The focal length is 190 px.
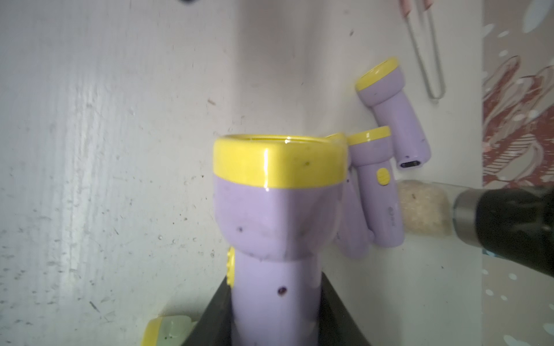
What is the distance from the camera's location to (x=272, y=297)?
0.206 feet

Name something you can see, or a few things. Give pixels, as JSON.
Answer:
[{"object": "held flashlight", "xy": [279, 215]}]

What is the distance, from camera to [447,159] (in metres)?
0.287

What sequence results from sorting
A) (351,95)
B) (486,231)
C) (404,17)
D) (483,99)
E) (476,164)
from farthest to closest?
(483,99), (476,164), (404,17), (351,95), (486,231)

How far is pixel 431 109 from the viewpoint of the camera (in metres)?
0.281

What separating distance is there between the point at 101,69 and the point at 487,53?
1.859 feet

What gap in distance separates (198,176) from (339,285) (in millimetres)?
195

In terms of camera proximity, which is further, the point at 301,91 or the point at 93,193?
the point at 301,91

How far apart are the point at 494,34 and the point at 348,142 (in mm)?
381

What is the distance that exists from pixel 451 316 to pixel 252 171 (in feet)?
1.309

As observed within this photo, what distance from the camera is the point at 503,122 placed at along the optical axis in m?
0.320

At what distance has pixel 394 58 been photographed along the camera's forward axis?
20.3cm

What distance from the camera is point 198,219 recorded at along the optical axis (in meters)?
0.184

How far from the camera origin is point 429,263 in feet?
0.890

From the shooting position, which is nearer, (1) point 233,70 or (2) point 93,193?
(2) point 93,193

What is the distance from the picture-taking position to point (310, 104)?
0.222 meters

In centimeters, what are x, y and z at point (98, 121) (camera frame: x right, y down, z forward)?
(-14.8, -3.9, 16.3)

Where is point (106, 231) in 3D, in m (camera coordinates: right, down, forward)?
(-0.142, 0.047, 0.162)
